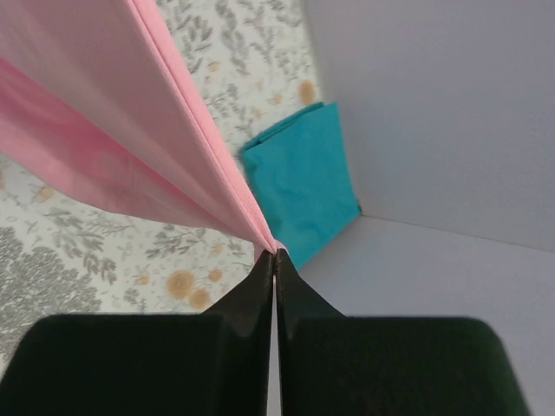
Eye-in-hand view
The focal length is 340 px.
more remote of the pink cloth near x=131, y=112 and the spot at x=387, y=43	the spot at x=387, y=43
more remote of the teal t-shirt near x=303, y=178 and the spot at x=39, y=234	the teal t-shirt near x=303, y=178
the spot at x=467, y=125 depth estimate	47.2cm
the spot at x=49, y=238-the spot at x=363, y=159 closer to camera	the spot at x=49, y=238
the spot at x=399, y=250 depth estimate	59.5cm
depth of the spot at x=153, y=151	11.6cm
